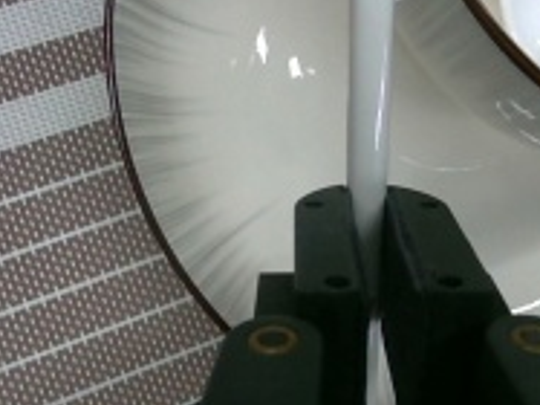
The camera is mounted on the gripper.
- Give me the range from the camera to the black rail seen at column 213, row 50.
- not visible
- Is there a white plate in view? Yes or no?
- yes
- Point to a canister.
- no canister in view
